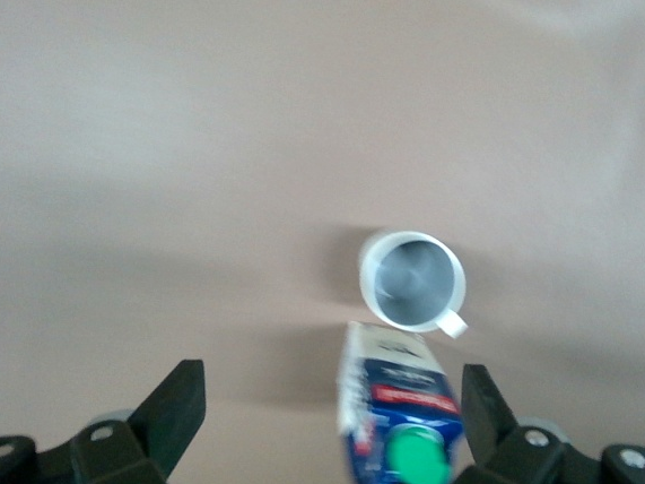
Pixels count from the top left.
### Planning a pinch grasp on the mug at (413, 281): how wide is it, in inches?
3.5

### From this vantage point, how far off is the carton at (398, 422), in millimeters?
278

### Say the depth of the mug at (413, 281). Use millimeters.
455

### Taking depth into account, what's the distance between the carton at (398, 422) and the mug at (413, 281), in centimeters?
19.2

